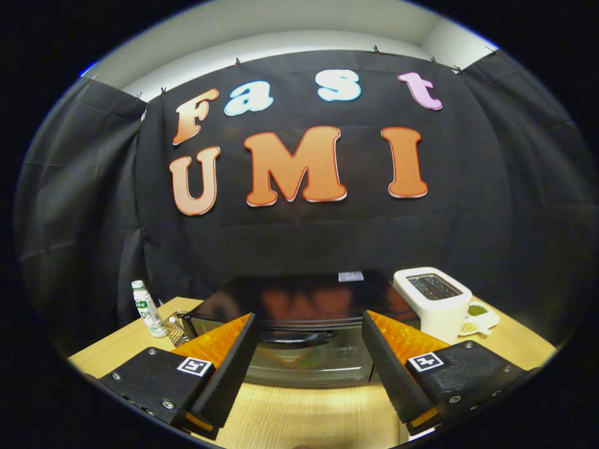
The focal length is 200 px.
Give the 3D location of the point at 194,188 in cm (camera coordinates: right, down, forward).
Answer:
(-40.6, -16.5, 70.7)

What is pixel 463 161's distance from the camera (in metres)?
0.553

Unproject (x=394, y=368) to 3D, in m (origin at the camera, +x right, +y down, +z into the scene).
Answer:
(0.044, 0.076, 0.063)

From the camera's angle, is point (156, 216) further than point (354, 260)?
Yes

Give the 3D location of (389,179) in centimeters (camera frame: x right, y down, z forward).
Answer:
(28.9, -17.0, 60.1)

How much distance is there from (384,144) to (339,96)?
10.74 inches

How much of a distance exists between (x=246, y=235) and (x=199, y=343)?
60.2 centimetres

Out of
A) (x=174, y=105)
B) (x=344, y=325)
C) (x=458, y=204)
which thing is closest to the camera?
(x=344, y=325)

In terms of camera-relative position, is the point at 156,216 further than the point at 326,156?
Yes

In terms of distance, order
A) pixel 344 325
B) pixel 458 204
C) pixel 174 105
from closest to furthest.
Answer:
pixel 344 325 → pixel 458 204 → pixel 174 105

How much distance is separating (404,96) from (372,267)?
774 millimetres

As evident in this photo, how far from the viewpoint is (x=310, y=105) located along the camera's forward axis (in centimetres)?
62.3

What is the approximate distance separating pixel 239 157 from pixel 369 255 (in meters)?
0.581

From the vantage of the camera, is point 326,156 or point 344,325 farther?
point 326,156

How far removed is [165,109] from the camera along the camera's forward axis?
735 mm

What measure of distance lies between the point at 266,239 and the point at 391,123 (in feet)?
2.108

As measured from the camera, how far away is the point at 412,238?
0.602m

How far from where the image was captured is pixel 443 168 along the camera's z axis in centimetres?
57.0

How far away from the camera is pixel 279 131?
639mm

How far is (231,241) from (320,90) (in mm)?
728

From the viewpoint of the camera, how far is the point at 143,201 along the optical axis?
758 mm

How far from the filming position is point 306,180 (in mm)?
636

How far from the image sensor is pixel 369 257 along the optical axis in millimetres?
622
